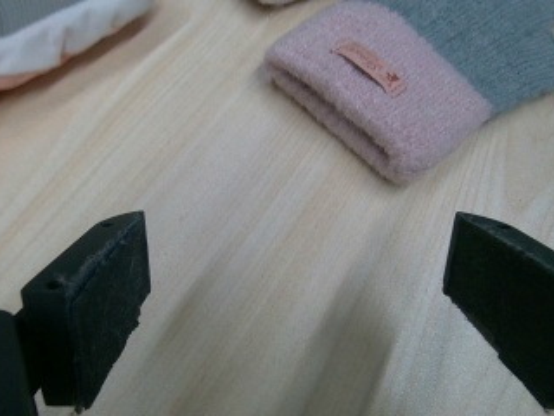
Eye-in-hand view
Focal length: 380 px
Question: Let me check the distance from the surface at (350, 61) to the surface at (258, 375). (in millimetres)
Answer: Best guess: 115mm.

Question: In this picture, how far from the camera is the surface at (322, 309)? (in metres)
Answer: Approximately 0.121m.

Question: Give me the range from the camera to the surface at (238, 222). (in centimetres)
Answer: Roughly 13.2cm from the viewpoint.

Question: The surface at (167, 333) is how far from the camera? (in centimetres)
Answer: It's roughly 11.4cm from the lens.

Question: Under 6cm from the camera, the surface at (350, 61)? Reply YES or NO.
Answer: NO

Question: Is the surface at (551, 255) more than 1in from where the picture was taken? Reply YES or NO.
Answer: YES

